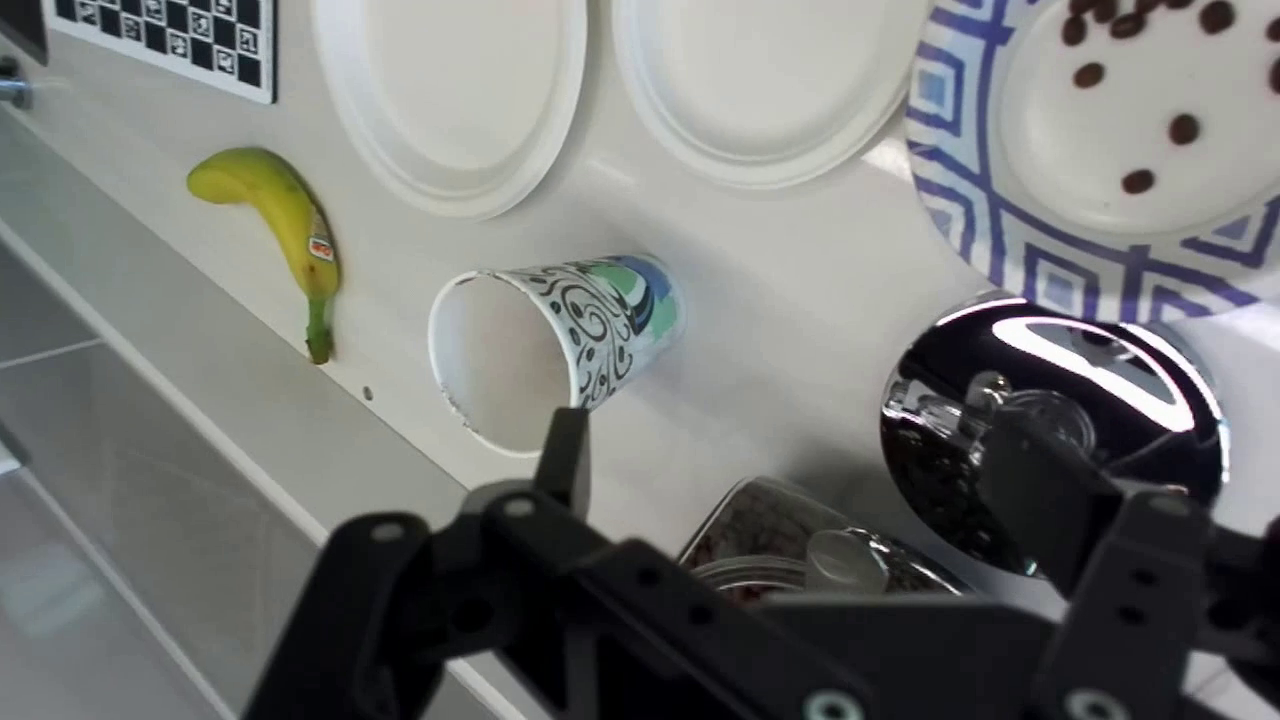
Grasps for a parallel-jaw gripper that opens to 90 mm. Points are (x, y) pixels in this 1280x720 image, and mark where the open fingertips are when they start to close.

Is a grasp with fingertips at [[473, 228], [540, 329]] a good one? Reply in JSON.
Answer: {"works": true}

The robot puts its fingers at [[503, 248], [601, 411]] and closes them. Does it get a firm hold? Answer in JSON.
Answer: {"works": true}

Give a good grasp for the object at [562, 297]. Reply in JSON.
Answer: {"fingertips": [[490, 257], [604, 409]]}

